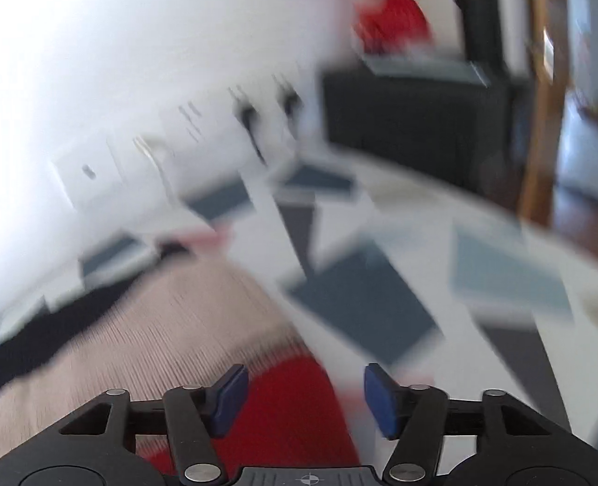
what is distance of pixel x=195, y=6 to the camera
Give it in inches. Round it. Depth: 21 inches.
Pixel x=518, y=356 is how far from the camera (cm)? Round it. The camera is 23 centimeters from pixel x=518, y=356.
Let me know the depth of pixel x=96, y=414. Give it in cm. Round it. 7 centimeters, roughly.
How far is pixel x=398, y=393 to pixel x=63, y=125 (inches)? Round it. Around 26 inches.
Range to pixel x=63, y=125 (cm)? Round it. Around 50 centimeters.
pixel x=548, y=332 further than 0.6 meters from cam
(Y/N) N
